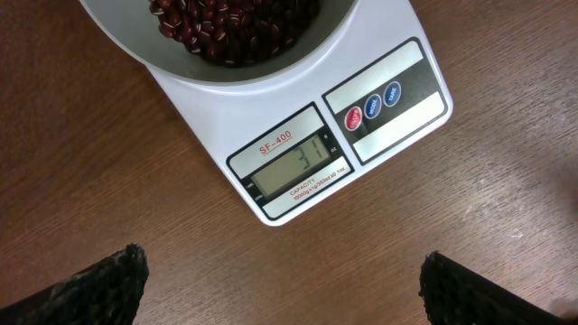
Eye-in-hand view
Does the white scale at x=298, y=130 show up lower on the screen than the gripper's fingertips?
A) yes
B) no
B
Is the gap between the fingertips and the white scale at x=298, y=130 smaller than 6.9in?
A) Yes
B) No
A
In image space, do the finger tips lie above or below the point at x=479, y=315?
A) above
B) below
A
